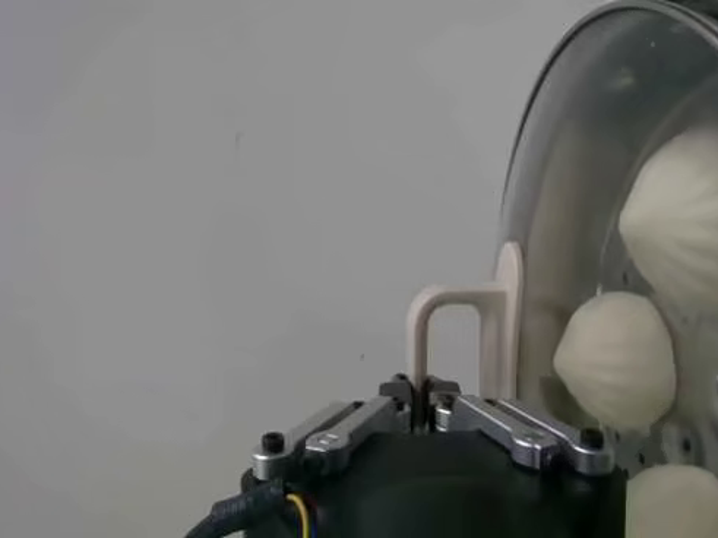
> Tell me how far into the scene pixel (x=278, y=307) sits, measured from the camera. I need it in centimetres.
Roughly 51.6 cm from the viewpoint.
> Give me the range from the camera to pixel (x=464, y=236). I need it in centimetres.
It's roughly 50.4 cm from the lens.
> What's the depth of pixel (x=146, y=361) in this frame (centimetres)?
Somewhere near 52.7 cm.
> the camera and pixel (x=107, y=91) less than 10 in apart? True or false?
false
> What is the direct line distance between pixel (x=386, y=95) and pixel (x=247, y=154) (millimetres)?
Looks like 160 mm.
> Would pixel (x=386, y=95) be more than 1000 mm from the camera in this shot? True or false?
false
